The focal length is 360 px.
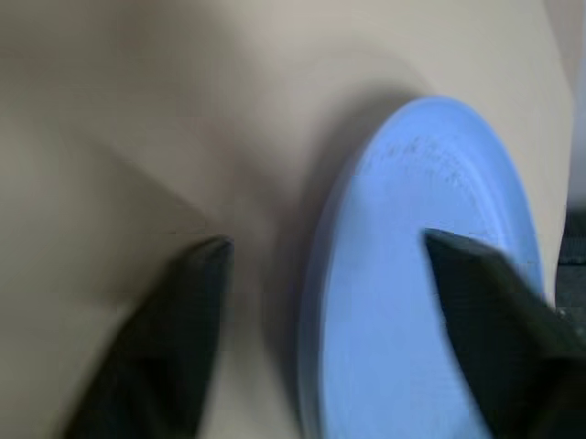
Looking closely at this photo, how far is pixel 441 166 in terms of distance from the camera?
7.58 inches

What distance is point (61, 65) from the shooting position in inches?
3.32

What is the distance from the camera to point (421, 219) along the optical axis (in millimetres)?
174

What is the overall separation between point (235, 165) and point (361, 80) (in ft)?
0.26

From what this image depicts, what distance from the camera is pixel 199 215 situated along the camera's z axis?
0.329ft

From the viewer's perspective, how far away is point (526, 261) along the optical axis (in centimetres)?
22.8

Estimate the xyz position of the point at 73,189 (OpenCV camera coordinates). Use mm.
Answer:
(-50, -7, 84)

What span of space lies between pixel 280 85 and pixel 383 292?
0.283 ft

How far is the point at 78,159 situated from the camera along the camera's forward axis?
0.09 metres

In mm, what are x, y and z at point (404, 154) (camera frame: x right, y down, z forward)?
(53, -30, 164)

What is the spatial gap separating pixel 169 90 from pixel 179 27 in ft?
0.06

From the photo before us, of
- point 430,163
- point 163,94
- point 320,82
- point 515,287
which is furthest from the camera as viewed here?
point 430,163

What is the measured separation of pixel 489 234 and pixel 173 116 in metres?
0.20

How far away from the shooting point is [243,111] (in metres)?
0.11

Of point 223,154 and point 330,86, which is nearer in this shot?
point 223,154

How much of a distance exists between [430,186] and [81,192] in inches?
6.15

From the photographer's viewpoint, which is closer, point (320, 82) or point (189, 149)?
point (189, 149)

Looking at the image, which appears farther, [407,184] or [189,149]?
[407,184]

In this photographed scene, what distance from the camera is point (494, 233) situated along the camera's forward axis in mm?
224

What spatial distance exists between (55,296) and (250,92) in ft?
0.26

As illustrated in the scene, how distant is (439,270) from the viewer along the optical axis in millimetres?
94

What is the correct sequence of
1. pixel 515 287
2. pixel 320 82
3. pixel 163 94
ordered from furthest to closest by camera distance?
pixel 320 82 > pixel 163 94 > pixel 515 287

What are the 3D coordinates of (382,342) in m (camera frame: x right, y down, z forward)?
(0.036, 0.048, 0.139)
